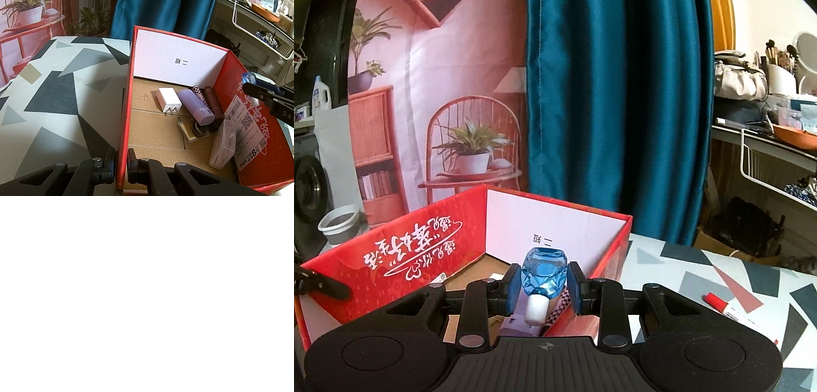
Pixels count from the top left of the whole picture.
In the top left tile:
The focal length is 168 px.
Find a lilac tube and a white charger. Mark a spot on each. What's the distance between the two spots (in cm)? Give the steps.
Lilac tube: at (196, 106), depth ≈ 28.1 cm
White charger: at (169, 100), depth ≈ 29.6 cm
Offset across the image ≈ 4.9 cm
Depth offset = 29.6 - 28.1 = 1.5 cm
Straight-line distance = √(offset across the image² + depth offset²) = √(4.9² + 1.5²) = 5.1 cm
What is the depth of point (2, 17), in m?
0.56
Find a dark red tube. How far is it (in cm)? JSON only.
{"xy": [214, 104], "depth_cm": 29.6}
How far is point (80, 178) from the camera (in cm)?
7.8
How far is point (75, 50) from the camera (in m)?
0.45
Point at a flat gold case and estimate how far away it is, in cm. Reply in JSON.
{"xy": [193, 132], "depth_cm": 27.3}
